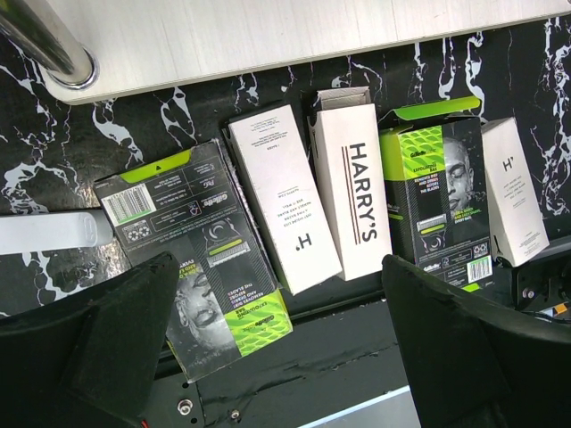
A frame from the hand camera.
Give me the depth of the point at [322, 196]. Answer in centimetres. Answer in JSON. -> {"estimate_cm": 34.4}
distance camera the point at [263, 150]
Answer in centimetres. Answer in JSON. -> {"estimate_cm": 29.9}
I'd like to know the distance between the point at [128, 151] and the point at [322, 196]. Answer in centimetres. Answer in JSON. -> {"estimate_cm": 18.2}
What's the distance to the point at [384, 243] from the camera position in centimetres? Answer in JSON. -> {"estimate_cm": 34.9}
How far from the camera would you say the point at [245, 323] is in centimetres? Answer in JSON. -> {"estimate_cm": 29.9}
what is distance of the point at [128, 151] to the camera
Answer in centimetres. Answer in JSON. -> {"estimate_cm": 30.0}
